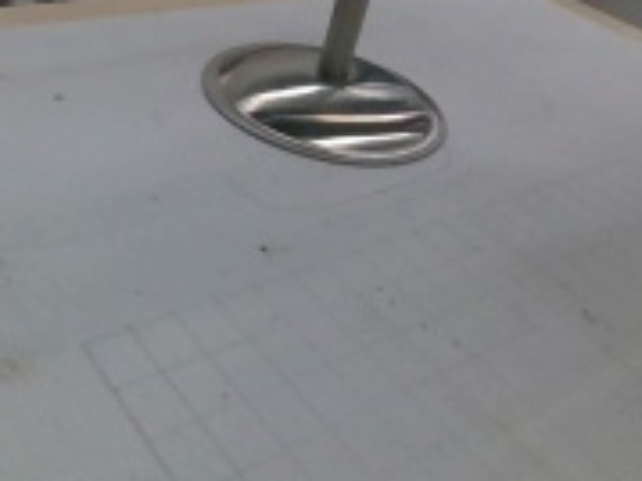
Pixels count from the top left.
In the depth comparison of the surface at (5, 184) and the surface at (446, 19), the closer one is the surface at (5, 184).
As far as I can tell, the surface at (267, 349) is 299mm from the camera.
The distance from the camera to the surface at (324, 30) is 578mm.
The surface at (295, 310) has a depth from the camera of 321mm.
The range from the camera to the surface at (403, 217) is 397mm.
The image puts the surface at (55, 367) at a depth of 264mm.
